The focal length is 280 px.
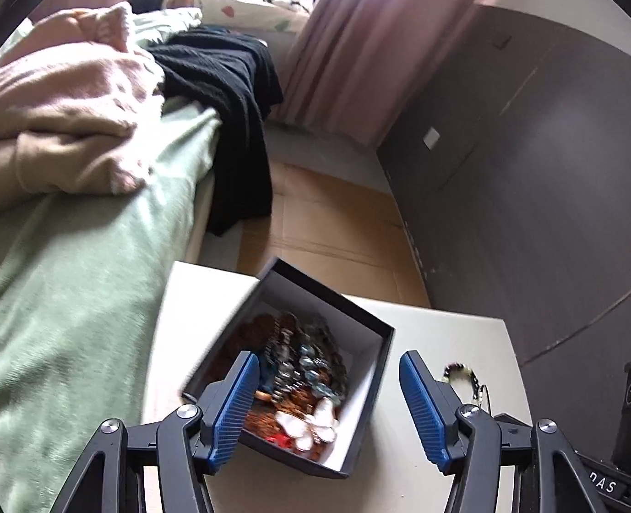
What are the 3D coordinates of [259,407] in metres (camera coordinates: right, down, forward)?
(-0.038, 0.098, 0.164)

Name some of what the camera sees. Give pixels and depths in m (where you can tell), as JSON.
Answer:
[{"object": "box", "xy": [367, 415], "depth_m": 0.149}, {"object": "bed", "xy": [64, 294]}]

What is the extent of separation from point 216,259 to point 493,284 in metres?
0.83

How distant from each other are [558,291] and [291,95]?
1380 mm

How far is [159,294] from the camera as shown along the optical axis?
22.5 centimetres

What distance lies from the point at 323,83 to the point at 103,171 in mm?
1292

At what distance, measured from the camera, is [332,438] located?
16.0 centimetres

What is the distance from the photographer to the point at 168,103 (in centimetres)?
38.3

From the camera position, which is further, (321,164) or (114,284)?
(321,164)

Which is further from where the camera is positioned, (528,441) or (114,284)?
(114,284)

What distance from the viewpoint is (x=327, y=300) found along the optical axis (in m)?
0.21

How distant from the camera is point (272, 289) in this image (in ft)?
0.70

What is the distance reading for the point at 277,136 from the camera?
1.35 m

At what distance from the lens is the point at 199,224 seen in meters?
0.54

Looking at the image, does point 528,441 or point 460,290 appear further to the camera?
point 460,290

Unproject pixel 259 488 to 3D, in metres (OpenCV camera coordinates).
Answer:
(-0.041, 0.155, 0.141)

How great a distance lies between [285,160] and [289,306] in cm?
112.4

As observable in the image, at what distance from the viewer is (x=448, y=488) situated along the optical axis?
0.574ft
